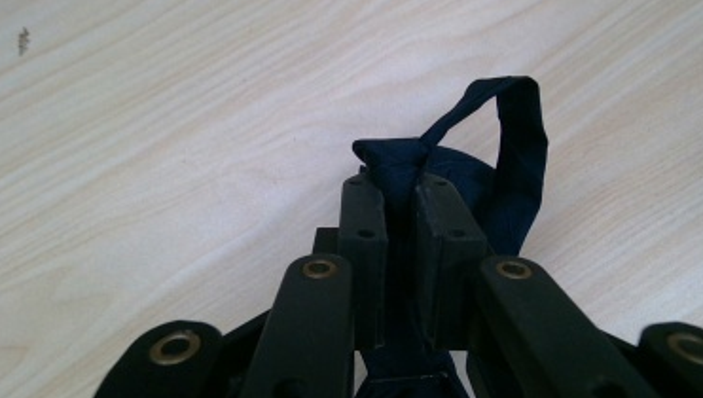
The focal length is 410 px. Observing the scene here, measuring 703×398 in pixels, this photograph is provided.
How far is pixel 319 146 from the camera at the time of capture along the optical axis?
7.25 inches

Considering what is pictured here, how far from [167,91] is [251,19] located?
0.176 feet

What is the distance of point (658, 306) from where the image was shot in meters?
0.151

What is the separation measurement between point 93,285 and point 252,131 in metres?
0.096

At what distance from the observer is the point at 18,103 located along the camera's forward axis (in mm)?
210

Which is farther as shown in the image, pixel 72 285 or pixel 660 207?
pixel 72 285

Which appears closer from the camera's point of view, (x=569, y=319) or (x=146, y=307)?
(x=569, y=319)

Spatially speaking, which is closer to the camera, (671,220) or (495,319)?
(495,319)

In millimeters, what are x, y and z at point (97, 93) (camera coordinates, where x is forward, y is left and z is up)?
(206, 124, 51)

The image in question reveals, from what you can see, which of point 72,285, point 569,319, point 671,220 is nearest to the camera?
point 569,319

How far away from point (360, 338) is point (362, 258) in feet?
0.055

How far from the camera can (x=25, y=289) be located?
0.604 feet

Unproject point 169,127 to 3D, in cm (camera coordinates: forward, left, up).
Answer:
(19.6, 8.5, 3.3)

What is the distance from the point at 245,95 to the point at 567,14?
154mm

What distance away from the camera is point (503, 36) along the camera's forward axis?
0.187 metres

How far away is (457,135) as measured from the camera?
0.177 metres

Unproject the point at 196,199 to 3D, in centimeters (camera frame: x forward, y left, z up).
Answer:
(18.5, 6.9, -0.1)

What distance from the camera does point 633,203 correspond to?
0.530 ft

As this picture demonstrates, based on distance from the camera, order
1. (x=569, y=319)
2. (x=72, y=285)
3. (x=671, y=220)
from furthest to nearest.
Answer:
(x=72, y=285) > (x=671, y=220) > (x=569, y=319)

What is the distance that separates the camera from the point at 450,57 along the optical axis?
0.188 metres

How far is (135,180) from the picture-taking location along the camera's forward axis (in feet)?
0.627

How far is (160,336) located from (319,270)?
0.094ft

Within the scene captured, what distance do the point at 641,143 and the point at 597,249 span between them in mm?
50
